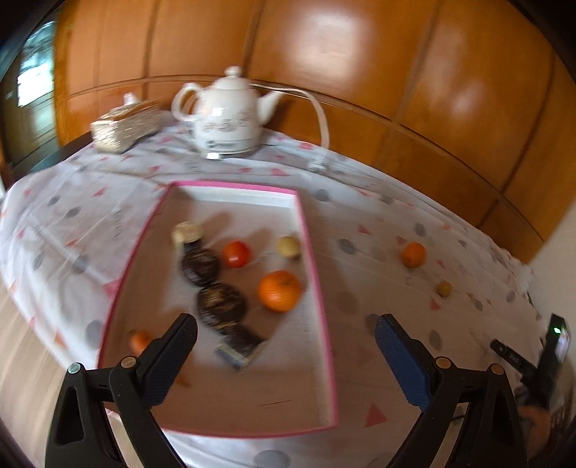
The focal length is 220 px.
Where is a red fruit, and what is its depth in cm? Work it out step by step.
Position in the image: (236, 254)
Endpoints: (234, 240), (239, 268)
Apparent size = √((239 − 234)² + (268 − 240)²) = 28 px
Actual size ≈ 2.9 cm
Distance = focal length × actual size / apparent size = 220 × 2.9 / 28 = 22.8 cm
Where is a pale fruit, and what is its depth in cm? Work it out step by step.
Position in the image: (288, 247)
Endpoints: (276, 247), (300, 247)
Apparent size = 300 − 276 = 24 px
Actual size ≈ 2.7 cm
Distance = focal length × actual size / apparent size = 220 × 2.7 / 24 = 24.8 cm
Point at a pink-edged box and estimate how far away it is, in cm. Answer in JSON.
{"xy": [276, 384], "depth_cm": 16.0}
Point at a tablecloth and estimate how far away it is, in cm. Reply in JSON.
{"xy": [364, 230], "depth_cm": 34.0}
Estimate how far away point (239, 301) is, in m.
0.18
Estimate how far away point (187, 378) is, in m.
0.14
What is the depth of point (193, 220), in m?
0.27
